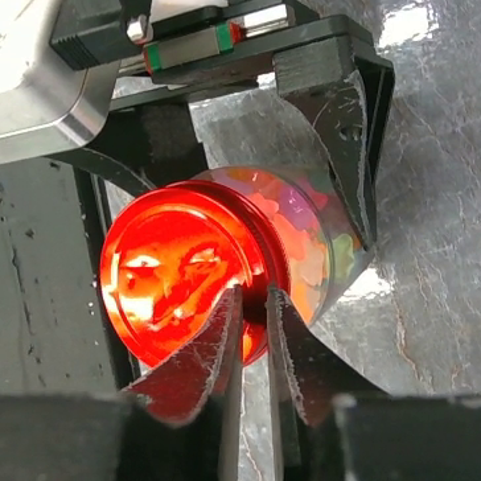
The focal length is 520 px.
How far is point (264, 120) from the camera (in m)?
0.28
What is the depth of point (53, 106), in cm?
10.5
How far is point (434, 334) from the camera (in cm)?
26.4
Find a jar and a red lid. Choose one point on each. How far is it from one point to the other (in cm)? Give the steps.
Jar: pixel (251, 226), depth ≈ 15.2 cm
Red lid: pixel (189, 239), depth ≈ 16.0 cm
Difference across the image ≈ 2.0 cm
Depth difference = 16.0 − 15.2 = 0.8 cm
Distance = √(difference across the image² + depth difference²) = √(2.0² + 0.8²) = 2.2 cm
